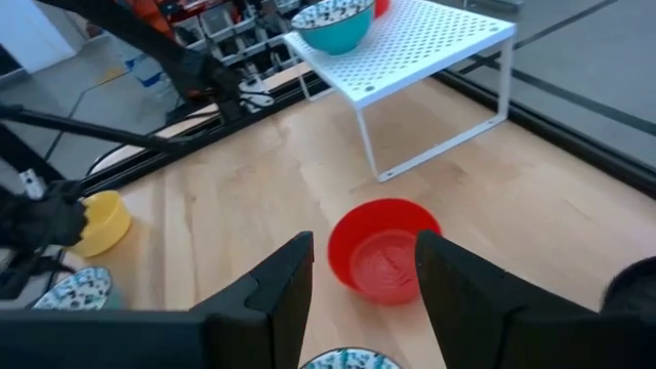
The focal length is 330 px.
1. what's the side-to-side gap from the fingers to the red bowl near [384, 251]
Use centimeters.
5.2 to the right
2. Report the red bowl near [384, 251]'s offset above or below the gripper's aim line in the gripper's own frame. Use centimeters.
14.8 down
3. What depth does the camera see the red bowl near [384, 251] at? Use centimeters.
38.1
